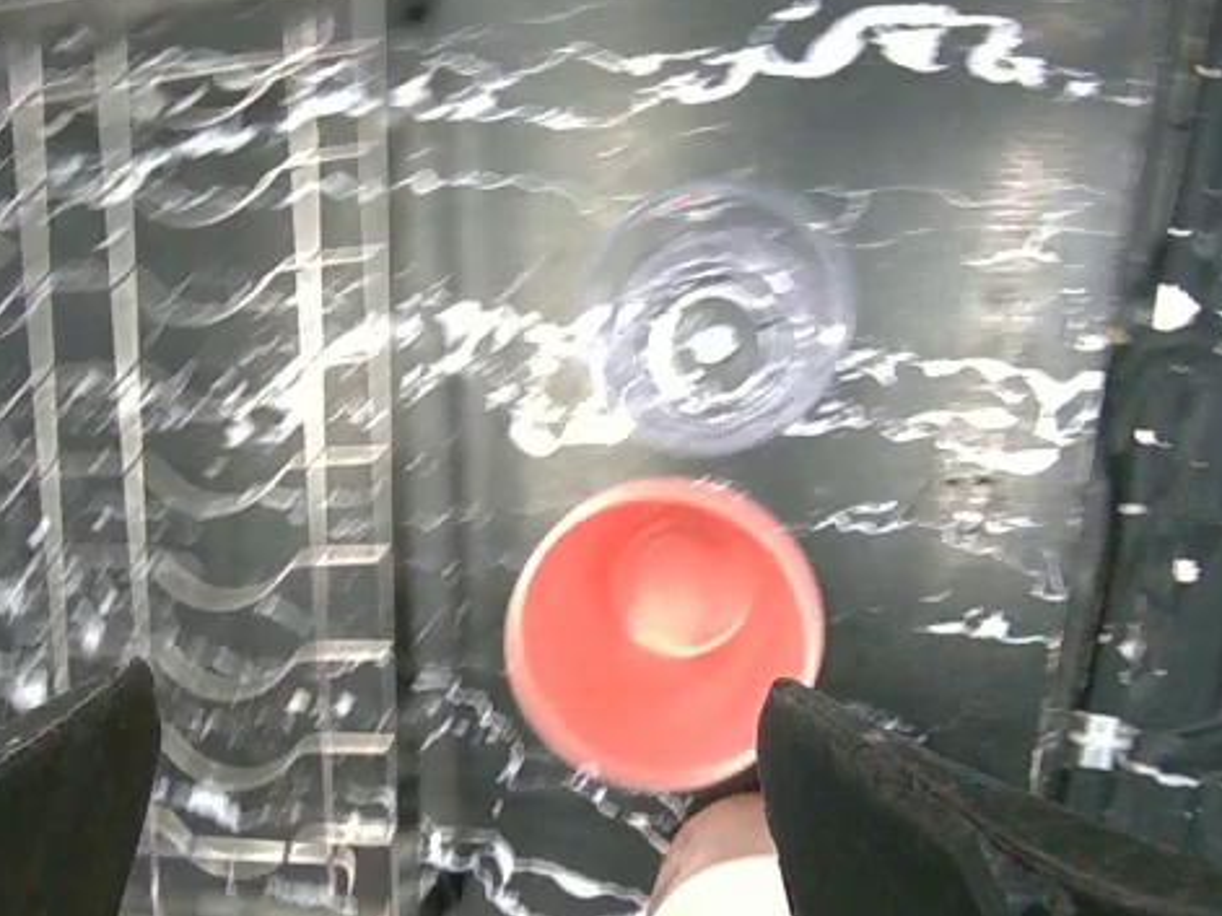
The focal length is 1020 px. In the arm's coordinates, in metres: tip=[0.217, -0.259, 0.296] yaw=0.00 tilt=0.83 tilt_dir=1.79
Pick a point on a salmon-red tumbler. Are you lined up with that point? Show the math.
Salmon-red tumbler: pixel (670, 600)
Going straight down, the gripper lands at: (619, 574)
Error right in the picture ~ 0.020 m
Error up in the picture ~ -0.010 m
Picture right, in the arm's axes = (cos(yaw), sin(yaw)) = (cos(0.00), sin(0.00)) = (1.000, 0.000)
Picture up, in the arm's axes = (-sin(yaw), cos(yaw)) = (0.000, 1.000)
Move = error right * picture right + error up * picture up = 0.020 * (1.000, 0.000) + (-0.010) * (0.000, 1.000) = (0.020, -0.010) m
Goal = tip + move = (0.217, -0.259) + (0.020, -0.010) = (0.237, -0.269) m
Length of the move = sqrt(0.020**2 + (-0.010)**2) = 0.022 m
Lined up (within 0.02 m)? 0.022 >= 0.02, so no
